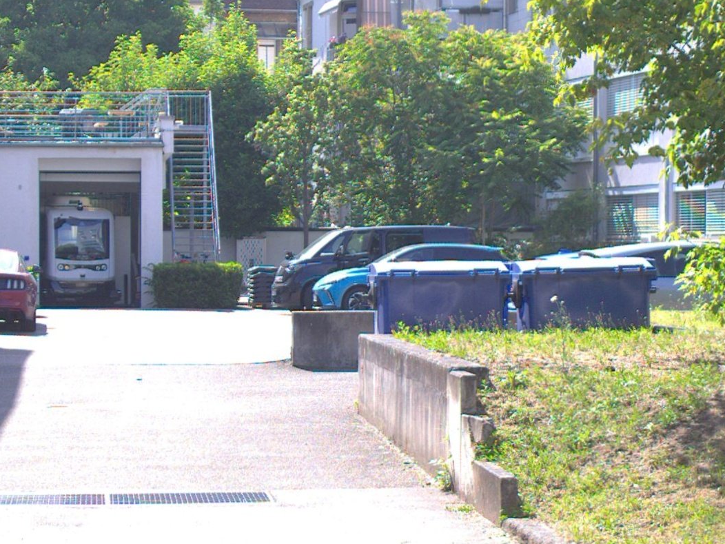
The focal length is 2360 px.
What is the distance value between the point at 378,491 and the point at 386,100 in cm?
4872

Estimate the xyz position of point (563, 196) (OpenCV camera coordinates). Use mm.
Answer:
(5848, -2176, 69138)

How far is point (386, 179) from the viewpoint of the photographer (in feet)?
207

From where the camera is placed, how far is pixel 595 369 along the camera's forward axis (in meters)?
15.4

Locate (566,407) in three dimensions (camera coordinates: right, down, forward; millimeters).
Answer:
(1267, 840, 14746)

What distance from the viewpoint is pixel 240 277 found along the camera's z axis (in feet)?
179

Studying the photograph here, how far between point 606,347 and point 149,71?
52.2m

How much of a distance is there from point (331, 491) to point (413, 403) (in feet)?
10.4

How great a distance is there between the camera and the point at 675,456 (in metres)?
13.6

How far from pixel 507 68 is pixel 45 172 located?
44.6ft

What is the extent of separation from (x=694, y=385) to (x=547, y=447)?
1138 mm

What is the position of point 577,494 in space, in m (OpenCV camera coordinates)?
(1.21, 1.25, 13.36)

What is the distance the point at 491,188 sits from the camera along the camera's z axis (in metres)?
61.0

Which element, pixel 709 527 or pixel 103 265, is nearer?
pixel 709 527

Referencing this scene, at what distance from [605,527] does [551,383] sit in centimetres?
281

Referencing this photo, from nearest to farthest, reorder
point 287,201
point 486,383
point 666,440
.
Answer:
point 666,440, point 486,383, point 287,201

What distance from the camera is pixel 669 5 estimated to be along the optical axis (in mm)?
16056

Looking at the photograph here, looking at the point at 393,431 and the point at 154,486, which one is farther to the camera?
the point at 393,431

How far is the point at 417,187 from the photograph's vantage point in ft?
209

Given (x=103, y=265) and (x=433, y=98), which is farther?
(x=433, y=98)

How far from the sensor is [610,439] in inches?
556

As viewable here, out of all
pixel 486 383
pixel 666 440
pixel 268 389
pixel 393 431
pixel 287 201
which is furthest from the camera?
pixel 287 201

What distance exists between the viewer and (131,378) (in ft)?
84.6
